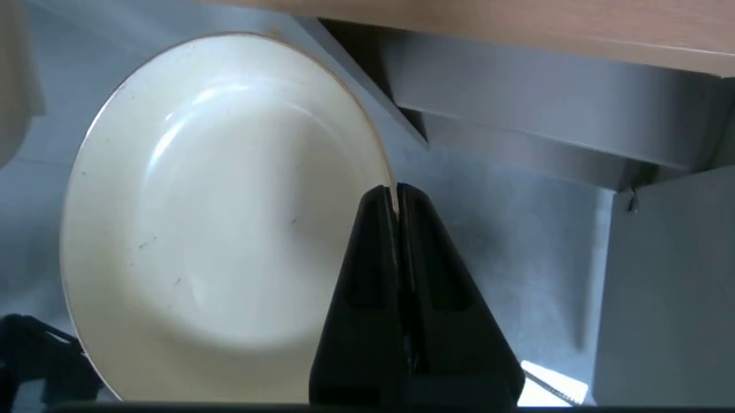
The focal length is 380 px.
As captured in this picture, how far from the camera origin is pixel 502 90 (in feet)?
1.782

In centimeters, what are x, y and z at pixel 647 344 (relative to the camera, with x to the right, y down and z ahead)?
(36.9, 18.5, 48.9)

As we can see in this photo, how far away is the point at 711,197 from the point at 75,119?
86.0 cm

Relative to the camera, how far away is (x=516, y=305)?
2.936 ft

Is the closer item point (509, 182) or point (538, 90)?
point (538, 90)

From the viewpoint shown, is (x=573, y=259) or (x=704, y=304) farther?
(x=573, y=259)

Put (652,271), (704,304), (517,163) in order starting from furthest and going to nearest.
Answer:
(517,163)
(652,271)
(704,304)

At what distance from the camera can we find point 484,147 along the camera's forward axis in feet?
2.696

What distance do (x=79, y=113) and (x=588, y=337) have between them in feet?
3.572

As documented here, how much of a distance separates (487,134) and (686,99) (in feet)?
1.232

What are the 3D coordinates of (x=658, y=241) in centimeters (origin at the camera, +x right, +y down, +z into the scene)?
(38.5, 4.9, 49.0)

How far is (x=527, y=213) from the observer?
2.933 feet

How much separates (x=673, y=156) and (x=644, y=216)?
0.120 m

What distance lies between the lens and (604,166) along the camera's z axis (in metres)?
0.742

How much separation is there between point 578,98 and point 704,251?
240 millimetres

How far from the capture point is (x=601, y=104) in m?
0.500

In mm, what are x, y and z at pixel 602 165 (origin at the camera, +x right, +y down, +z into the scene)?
(469, -77, 742)

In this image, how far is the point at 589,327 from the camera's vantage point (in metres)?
0.839

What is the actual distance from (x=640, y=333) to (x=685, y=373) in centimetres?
13.2

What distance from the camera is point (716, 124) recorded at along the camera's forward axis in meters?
0.454

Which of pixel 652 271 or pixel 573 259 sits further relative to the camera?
pixel 573 259

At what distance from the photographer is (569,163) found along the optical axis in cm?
76.4

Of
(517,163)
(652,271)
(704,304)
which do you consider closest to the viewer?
(704,304)
